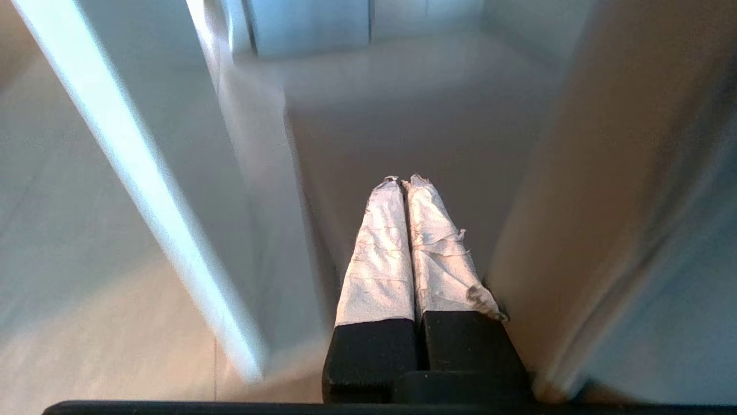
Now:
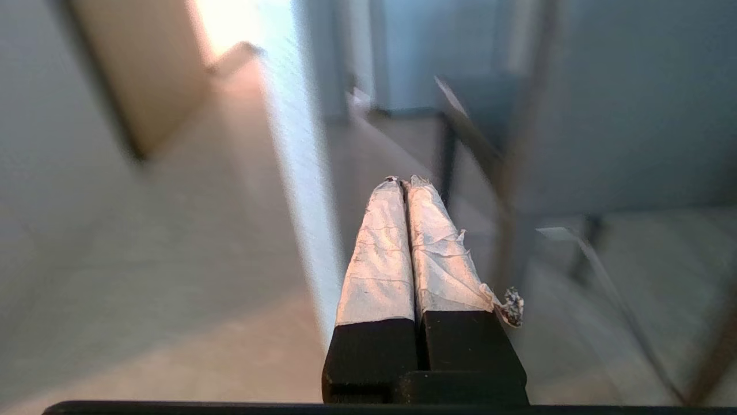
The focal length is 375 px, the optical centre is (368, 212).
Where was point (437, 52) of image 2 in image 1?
out of view
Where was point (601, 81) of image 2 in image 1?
out of view
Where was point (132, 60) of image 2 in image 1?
out of view
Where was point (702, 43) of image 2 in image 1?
out of view
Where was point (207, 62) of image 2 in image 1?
out of view
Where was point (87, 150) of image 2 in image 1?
out of view
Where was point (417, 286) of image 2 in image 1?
on the gripper
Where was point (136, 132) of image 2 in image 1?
out of view
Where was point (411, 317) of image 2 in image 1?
on the gripper
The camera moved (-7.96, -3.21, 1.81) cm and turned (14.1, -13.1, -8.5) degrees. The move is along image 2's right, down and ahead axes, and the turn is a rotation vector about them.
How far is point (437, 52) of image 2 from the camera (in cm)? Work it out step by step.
Same point in image 1: out of view, so can't triangulate
Depth by eye: about 195.3 cm
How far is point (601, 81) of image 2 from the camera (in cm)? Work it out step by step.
Same point in image 1: out of view, so can't triangulate
Depth by eye: about 31.6 cm
